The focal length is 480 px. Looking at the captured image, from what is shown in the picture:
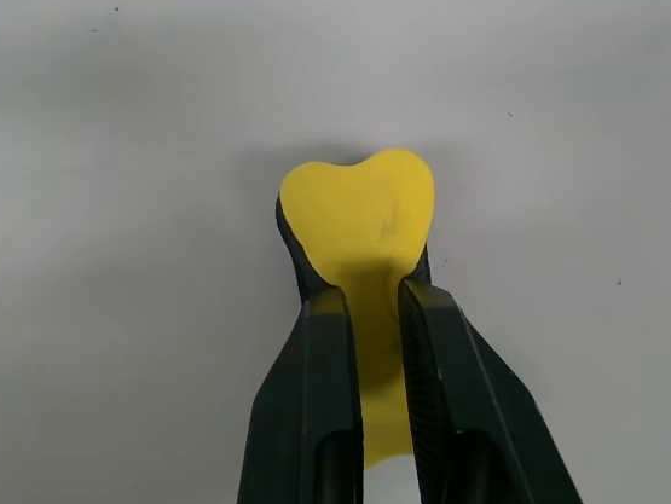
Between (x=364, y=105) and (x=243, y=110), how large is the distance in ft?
0.099

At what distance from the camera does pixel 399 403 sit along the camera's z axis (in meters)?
0.098

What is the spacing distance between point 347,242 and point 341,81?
0.046 m

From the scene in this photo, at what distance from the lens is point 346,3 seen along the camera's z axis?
122 millimetres

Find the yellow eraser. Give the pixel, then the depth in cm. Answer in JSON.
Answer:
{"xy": [362, 216], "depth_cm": 10.1}

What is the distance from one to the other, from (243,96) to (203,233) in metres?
0.035

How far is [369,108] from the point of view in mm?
121

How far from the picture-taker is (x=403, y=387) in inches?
3.86

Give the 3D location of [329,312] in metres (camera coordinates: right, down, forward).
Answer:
(-0.001, 0.010, 0.079)

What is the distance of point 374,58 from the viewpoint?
0.122 metres

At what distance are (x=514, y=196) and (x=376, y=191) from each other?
0.142ft

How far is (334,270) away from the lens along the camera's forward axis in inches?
3.89

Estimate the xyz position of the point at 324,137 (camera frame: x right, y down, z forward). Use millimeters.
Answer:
(-3, -28, 119)

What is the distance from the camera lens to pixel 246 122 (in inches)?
4.57

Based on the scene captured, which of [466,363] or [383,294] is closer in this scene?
[466,363]

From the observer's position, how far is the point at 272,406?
2.55 inches

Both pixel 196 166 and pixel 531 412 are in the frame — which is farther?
pixel 196 166

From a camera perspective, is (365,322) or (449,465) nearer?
(449,465)
